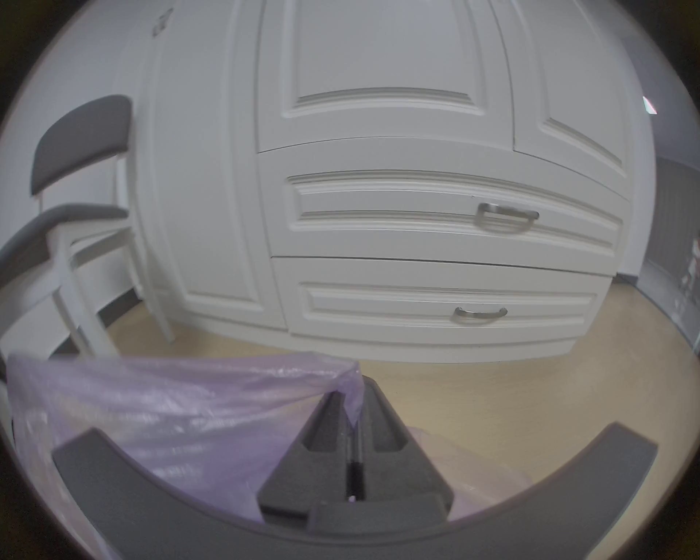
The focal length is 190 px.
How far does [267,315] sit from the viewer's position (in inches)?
16.21

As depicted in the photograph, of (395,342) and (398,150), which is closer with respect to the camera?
(398,150)

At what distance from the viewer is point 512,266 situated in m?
0.266

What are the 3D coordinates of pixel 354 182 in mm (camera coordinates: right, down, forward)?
(7, -143, 257)

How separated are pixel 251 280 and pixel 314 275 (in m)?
0.149

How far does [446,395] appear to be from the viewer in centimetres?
33.5

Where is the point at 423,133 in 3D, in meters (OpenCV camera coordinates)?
(0.102, -0.202, 0.210)

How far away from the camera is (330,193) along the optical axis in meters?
0.270

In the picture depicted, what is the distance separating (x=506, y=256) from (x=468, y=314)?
0.402 feet

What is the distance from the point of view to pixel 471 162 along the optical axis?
212mm

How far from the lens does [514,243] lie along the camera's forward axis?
24.7 centimetres

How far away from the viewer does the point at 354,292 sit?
34.5 centimetres

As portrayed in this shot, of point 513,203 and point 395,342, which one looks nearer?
point 513,203

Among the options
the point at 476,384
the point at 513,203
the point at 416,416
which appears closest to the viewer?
the point at 513,203

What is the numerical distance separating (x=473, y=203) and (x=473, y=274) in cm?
11.7

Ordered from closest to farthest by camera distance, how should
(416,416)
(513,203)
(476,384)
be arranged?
1. (513,203)
2. (416,416)
3. (476,384)

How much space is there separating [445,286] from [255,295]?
386 mm

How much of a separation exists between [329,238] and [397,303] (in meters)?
0.167

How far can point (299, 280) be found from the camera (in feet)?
1.150

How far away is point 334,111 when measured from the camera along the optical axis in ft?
0.700

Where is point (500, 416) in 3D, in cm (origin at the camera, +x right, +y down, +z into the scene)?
(30.1, 27.1, 26.4)

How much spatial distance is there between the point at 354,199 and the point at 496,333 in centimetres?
38.7

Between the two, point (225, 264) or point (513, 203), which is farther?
point (225, 264)
